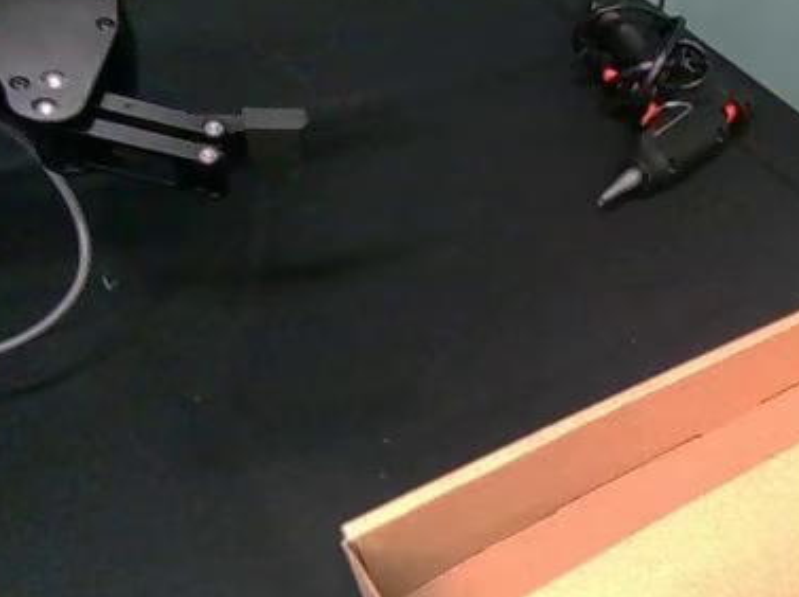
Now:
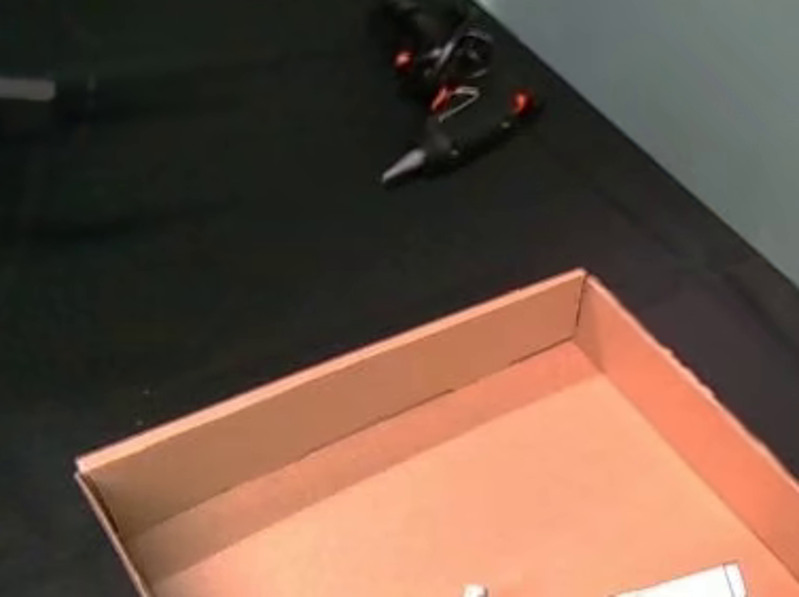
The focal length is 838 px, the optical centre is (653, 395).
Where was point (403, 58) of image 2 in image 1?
[610, 73]
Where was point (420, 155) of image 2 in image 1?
[637, 174]
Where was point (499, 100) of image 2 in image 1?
[711, 111]
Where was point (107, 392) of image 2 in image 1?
[346, 442]
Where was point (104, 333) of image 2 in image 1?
[338, 377]
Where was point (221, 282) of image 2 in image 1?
[447, 319]
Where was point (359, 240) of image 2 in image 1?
[581, 268]
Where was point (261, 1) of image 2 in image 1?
[455, 25]
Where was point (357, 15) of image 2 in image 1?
[549, 33]
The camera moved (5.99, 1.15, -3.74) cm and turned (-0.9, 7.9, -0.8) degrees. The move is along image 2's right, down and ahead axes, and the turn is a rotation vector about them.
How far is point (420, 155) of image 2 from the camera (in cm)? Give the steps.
Same point in image 1: (637, 174)
Lens distortion: small
With the camera's turn undone = (637, 174) rotated by (0.9, -7.9, 0.8) degrees = (523, 156)
Disparity in x = 523 - 420 = 103 px
Pixels from centre = 523 - 653 = -130 px
Depth = (focal length * move right - pixels from centre * move ahead) / disparity = (838 * 5.99 - (-130) * (-3.74)) / 103 = (5019.62 - 486.2) / 103 = 4533.42 / 103 = 44.0 cm
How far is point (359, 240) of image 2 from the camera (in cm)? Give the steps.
Same point in image 1: (581, 268)
Lens distortion: small
With the camera's turn undone = (581, 268) rotated by (0.9, -7.9, 0.8) degrees = (464, 250)
Disparity in x = 464 - 359 = 105 px
Pixels from centre = 464 - 653 = -189 px
Depth = (focal length * move right - pixels from centre * move ahead) / disparity = (838 * 5.99 - (-189) * (-3.74)) / 105 = (5019.62 - 706.86) / 105 = 4312.76 / 105 = 41.1 cm
